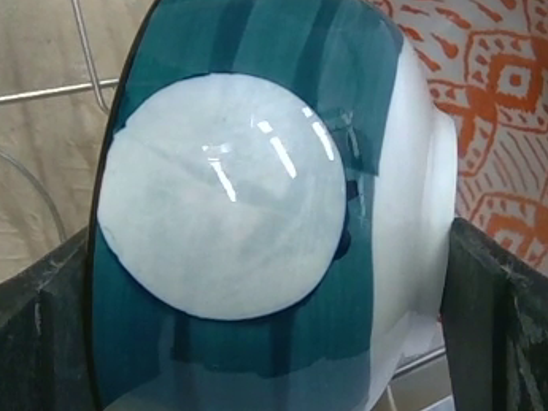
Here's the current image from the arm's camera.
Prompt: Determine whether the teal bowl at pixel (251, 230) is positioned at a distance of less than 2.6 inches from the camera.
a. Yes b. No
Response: b

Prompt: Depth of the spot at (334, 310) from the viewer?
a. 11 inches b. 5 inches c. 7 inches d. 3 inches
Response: b

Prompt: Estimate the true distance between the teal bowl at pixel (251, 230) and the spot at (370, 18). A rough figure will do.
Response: 2 inches.

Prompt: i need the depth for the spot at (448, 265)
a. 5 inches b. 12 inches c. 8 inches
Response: a

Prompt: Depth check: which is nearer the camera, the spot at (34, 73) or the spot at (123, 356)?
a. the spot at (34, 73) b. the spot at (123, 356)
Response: b

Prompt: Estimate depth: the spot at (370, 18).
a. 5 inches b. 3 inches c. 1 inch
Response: a

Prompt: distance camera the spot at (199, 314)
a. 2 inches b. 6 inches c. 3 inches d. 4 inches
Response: d

